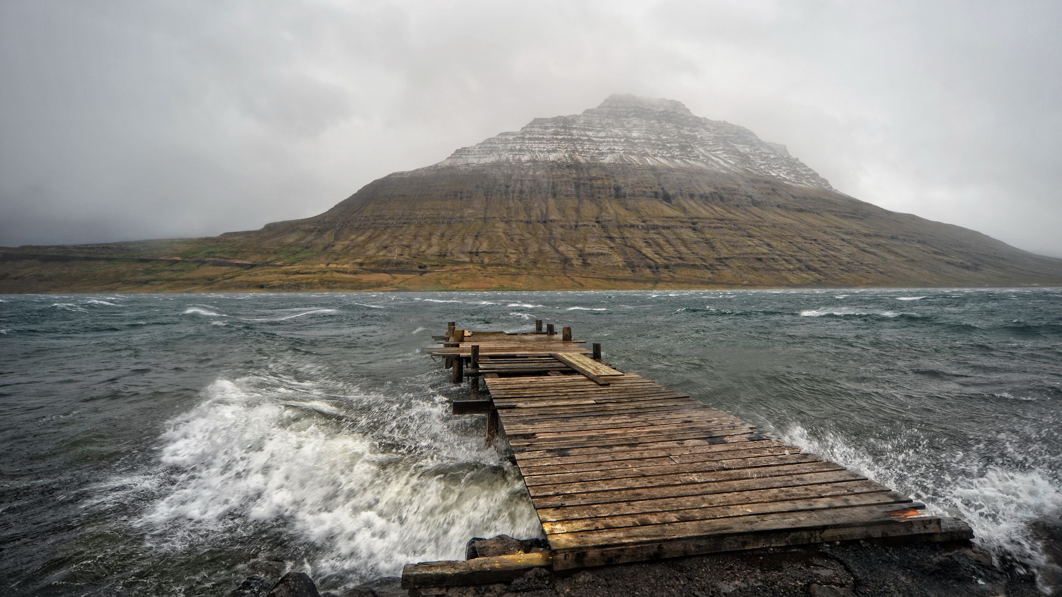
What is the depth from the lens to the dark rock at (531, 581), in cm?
393.9
